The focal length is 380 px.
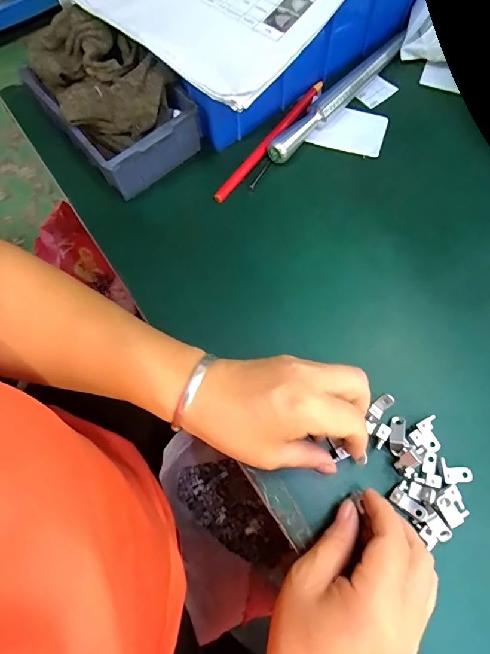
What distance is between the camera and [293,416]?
221mm

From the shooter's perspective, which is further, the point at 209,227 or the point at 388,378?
the point at 209,227

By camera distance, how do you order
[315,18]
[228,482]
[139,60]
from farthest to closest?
[228,482] → [139,60] → [315,18]

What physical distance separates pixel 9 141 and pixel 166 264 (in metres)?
1.53

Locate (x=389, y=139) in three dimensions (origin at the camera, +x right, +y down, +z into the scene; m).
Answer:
(0.140, -0.181, 0.368)

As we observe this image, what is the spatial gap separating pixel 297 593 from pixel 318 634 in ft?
0.07

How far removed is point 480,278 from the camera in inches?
12.57

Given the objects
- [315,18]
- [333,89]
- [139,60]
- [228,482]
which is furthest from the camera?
[228,482]

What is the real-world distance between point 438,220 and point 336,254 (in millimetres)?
98

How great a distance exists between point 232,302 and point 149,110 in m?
0.18

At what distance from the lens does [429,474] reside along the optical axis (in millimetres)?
269

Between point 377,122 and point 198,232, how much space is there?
0.21 metres

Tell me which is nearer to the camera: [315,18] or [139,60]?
[315,18]

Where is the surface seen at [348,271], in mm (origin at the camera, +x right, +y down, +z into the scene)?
(88, -48, 325)

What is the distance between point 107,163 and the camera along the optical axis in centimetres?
30.4

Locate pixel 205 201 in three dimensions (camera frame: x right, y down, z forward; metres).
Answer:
(-0.037, -0.116, 0.354)

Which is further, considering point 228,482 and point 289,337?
point 228,482

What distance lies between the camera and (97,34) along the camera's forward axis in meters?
0.32

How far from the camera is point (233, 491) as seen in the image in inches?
29.51

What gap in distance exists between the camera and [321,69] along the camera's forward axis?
371mm

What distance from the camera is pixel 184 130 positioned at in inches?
13.10

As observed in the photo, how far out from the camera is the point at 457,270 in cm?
32.1

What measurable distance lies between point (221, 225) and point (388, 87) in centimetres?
22.4
